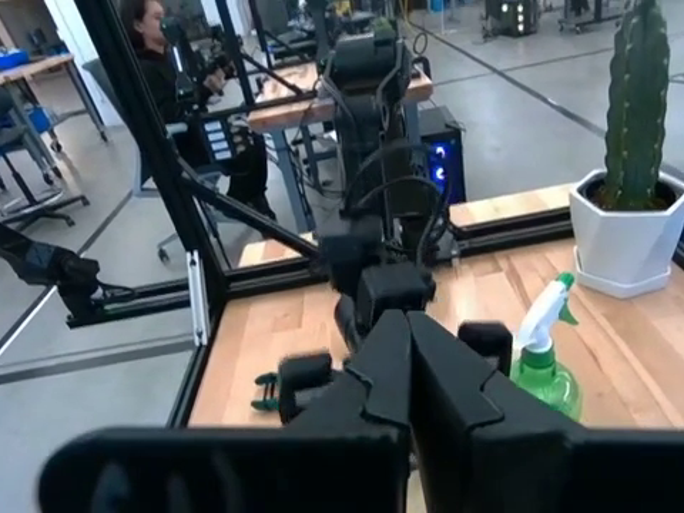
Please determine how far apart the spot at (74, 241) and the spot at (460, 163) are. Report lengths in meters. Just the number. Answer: 2.67
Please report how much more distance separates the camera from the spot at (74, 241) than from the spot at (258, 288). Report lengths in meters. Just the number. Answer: 2.48
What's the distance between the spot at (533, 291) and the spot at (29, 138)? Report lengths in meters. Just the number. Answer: 4.27
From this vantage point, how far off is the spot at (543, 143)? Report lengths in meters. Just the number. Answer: 3.18
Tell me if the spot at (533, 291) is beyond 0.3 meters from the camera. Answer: yep
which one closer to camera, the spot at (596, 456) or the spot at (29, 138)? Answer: spot at (596, 456)
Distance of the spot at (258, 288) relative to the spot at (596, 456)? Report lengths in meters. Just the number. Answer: 0.80
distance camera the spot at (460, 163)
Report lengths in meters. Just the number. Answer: 2.45
